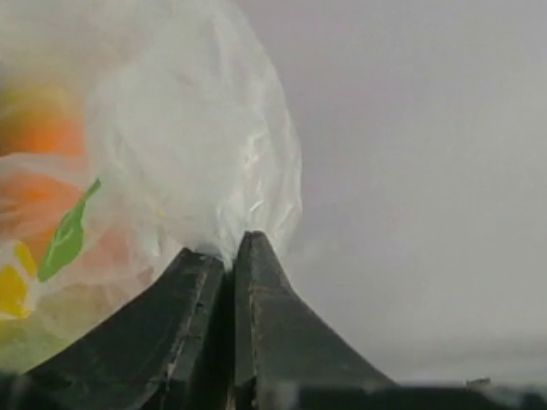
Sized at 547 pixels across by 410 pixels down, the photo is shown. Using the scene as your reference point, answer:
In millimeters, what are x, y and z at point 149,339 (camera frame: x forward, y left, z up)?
(88, 15, -16)

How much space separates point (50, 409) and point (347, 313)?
2.592ft

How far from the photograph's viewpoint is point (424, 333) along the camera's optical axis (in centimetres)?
84.0

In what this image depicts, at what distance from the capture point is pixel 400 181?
68.6 centimetres

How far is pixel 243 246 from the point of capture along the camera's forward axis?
5.03 inches

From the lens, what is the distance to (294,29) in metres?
0.587

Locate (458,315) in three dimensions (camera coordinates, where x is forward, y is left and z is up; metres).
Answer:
(0.817, -0.201, -0.118)

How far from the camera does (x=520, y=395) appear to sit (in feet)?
0.110

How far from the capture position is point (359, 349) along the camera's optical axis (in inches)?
33.86

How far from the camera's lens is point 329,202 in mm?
708

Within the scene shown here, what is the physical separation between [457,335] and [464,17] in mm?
401

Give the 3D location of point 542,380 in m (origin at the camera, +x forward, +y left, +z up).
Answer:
(0.886, -0.316, -0.204)

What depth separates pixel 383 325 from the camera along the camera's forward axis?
831mm

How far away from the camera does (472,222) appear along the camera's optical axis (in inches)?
28.35
